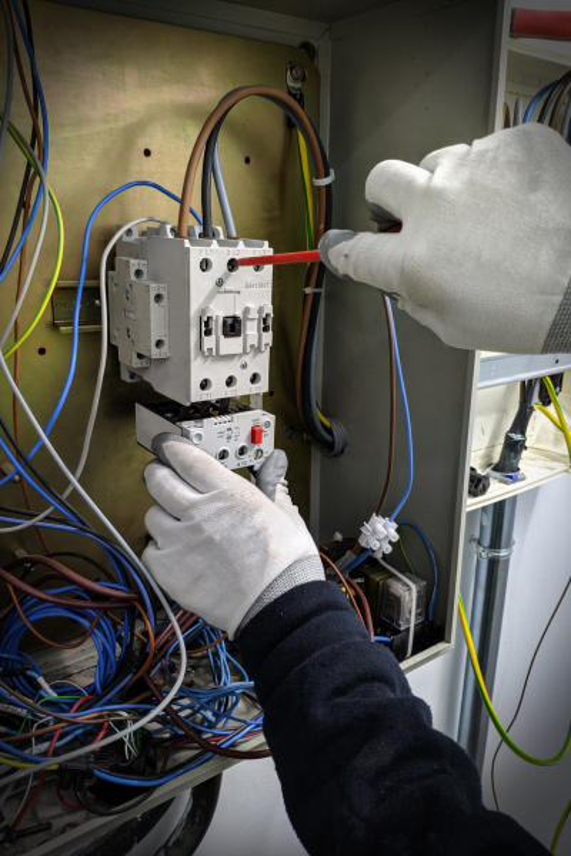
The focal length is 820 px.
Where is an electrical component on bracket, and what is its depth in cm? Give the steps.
Pixel: (196, 338)
Endpoints: (162, 224), (233, 467)
Apparent size = √((233 − 162)² + (467 − 224)²) = 253 px
True size ≈ 19.6 cm
Depth = focal length × true size ÷ apparent size = 820 × 19.6 ÷ 253 = 63.5 cm
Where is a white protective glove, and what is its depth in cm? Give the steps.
Pixel: (223, 534)
Endpoints: (153, 440), (277, 597)
Apparent size = √((277 − 153)² + (597 − 440)²) = 200 px
True size ≈ 13.6 cm
Depth = focal length × true size ÷ apparent size = 820 × 13.6 ÷ 200 = 55.8 cm
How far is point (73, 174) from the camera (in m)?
0.673
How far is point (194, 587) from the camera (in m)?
0.554
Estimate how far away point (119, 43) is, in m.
0.672
